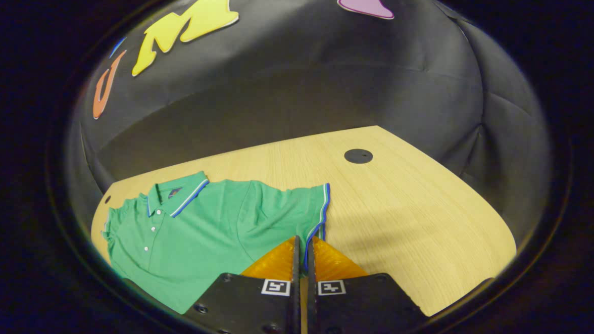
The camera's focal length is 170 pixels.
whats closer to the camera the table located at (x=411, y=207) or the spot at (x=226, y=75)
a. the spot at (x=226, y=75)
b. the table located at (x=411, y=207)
b.
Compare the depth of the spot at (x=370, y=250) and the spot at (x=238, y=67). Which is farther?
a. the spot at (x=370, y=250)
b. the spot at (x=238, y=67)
b.
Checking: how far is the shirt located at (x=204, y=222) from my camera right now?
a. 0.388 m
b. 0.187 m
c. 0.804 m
b.
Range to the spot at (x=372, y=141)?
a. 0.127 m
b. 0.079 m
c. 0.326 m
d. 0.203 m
c.
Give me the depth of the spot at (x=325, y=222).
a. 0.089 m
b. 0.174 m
b.
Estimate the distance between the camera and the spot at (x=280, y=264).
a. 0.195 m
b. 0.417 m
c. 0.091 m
c.
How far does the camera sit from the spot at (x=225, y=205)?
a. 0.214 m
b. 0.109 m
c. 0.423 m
a.
